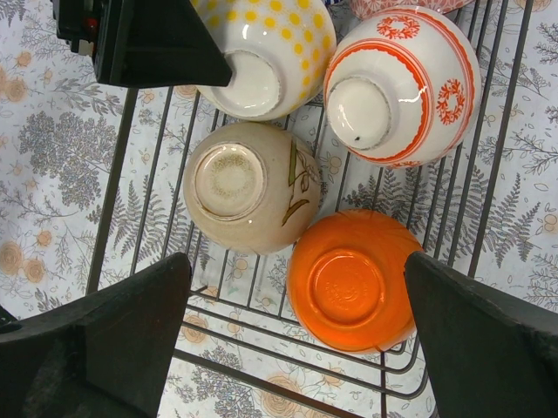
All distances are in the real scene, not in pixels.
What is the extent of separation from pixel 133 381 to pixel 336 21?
0.35 m

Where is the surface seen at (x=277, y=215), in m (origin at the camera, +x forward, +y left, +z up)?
(0.281, 0.000, -0.005)

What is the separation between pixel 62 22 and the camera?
0.638 ft

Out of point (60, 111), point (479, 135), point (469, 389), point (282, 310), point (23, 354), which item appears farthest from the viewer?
point (60, 111)

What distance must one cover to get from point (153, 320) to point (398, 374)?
0.888 feet

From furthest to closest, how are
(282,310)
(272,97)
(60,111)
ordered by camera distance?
(60,111) > (282,310) > (272,97)

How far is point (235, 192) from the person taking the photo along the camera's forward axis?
279 mm

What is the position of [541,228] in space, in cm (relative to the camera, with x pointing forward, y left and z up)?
(29.0, -21.2, -1.6)

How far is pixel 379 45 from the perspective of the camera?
0.23 meters

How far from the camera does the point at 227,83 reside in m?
0.26

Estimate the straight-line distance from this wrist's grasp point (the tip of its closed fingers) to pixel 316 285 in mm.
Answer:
123

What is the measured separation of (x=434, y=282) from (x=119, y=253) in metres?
0.37

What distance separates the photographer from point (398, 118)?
22.4 centimetres

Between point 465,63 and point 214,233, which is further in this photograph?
point 214,233

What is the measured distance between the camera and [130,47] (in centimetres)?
20.6

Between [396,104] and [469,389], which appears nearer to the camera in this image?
[469,389]

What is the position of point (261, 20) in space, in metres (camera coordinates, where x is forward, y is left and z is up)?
(0.240, 0.011, 0.120)

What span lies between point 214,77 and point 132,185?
0.21 m

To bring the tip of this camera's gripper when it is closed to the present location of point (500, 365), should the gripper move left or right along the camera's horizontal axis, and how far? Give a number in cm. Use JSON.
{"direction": "right", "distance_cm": 3.9}

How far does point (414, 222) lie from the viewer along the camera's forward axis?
1.052ft

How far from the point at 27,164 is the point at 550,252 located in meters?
0.55

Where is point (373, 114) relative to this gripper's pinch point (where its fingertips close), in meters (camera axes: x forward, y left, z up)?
(0.080, -0.051, 0.078)

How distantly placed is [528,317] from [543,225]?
26.5cm

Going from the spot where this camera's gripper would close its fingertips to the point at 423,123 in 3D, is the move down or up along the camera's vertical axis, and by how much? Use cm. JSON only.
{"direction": "up", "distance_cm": 7.2}

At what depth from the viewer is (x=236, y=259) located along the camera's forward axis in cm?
37.0

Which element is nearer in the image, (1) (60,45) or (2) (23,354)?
(2) (23,354)

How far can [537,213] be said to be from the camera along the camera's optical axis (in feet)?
0.95
